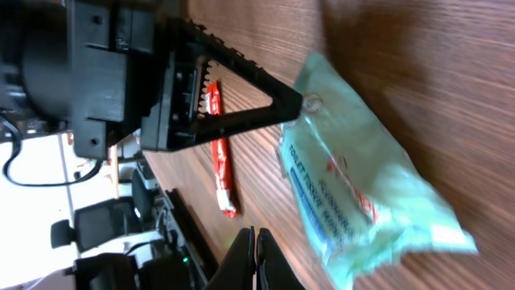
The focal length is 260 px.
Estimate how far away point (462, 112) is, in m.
0.12
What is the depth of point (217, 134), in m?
0.14
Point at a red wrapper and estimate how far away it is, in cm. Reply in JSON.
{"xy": [213, 97], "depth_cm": 29.7}
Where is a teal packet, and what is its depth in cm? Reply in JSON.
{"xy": [376, 213], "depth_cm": 12.1}
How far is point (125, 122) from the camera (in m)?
0.11
